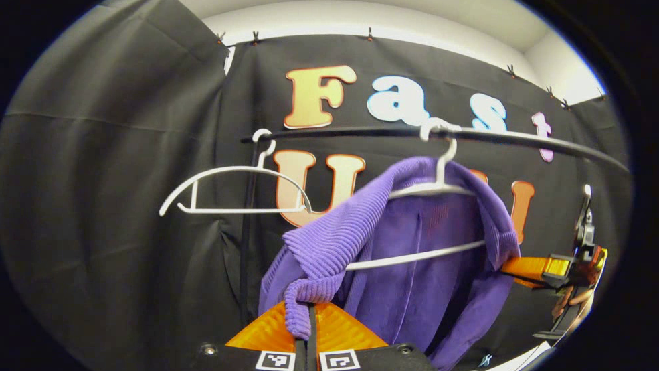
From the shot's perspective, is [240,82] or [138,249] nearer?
[138,249]

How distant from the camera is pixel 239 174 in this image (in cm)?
77.4

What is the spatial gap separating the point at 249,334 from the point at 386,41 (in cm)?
107.7

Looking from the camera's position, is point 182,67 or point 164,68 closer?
point 164,68

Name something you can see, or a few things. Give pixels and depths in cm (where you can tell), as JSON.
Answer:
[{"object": "pale floor strip", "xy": [510, 369]}, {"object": "purple ribbed garment", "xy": [409, 265]}, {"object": "dark rail", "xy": [483, 134], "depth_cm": 20.0}, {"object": "empty white hanger", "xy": [235, 188]}]

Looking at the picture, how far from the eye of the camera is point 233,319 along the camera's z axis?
2.416ft

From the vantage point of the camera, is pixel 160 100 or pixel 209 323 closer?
pixel 160 100

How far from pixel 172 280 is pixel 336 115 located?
2.866 ft

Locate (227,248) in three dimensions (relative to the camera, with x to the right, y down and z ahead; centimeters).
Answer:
(-41.3, 29.3, 76.8)

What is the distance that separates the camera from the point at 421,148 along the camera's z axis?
66.7cm

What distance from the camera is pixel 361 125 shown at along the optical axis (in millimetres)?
700

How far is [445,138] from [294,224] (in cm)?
59.9

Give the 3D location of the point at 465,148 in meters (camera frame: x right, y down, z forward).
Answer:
(0.491, -0.155, 0.643)

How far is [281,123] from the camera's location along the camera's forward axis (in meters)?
0.74

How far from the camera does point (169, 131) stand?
1.728ft

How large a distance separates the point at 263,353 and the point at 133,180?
617mm

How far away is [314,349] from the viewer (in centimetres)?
6.5

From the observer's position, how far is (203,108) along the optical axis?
69.1 cm
